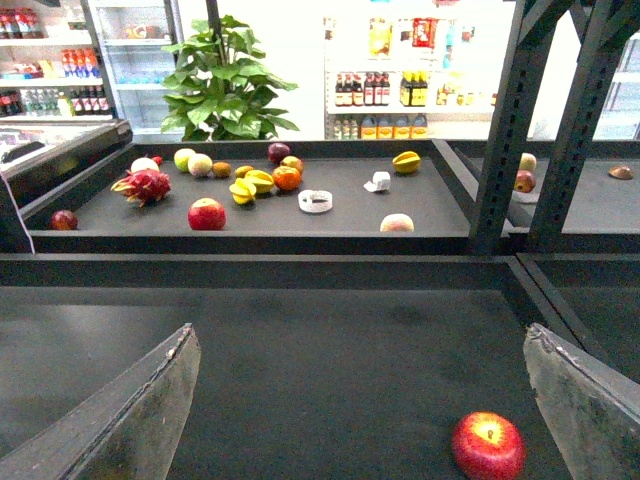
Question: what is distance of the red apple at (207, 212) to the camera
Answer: roughly 39.5 inches

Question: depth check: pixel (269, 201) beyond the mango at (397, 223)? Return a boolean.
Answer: true

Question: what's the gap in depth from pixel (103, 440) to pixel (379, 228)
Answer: roughly 37.9 inches

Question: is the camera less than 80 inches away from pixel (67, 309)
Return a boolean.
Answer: true

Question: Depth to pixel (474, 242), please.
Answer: roughly 31.2 inches

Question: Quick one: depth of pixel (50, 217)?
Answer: roughly 41.7 inches

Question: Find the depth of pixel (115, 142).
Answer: roughly 56.2 inches

